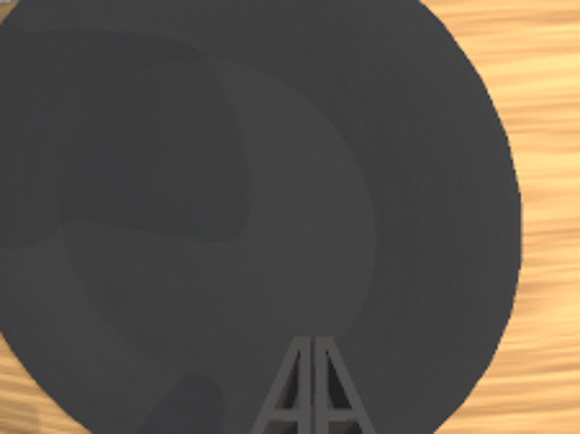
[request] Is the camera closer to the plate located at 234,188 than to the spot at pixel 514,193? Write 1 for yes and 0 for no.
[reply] 0
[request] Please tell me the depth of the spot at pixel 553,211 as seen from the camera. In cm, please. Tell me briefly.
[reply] The spot at pixel 553,211 sits about 17.1 cm away.
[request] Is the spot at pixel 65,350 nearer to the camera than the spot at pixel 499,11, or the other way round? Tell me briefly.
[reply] The spot at pixel 499,11 is the nearer one.
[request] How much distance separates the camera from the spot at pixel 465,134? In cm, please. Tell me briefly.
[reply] 15.6 cm.
